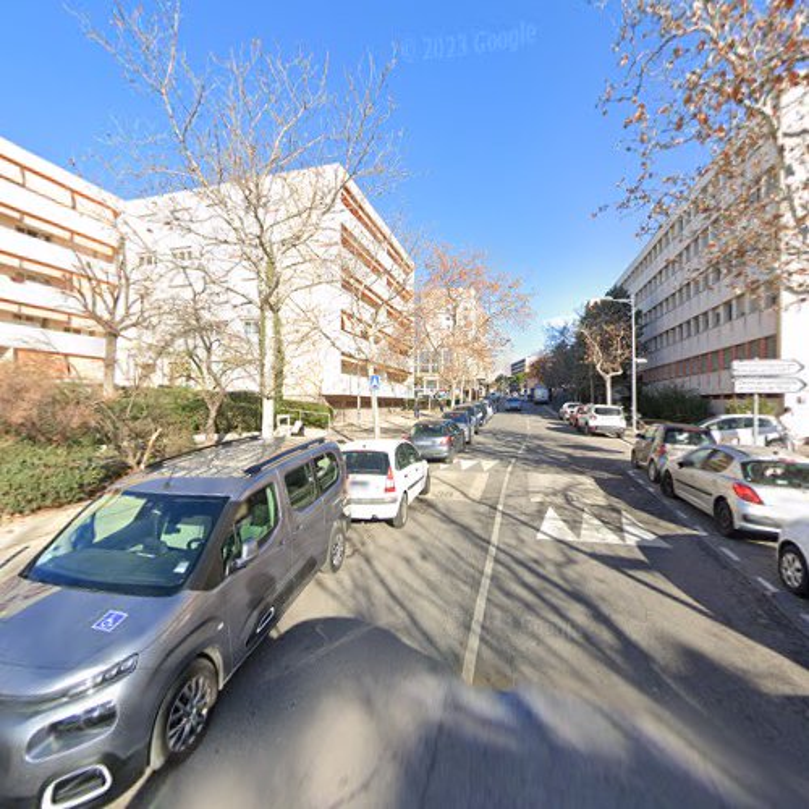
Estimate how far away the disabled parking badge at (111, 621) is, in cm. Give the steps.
Endpoints: (99, 631), (122, 611)
Real span ≈ 18.0 cm
Span in pixels = sqrt((122 - 99)^2 + (631 - 611)^2) = 30 px
Focal length ≈ 400 px
Depth = focal length * real span / span in pixels = 400 * 18.0 / 30 = 240.0 cm
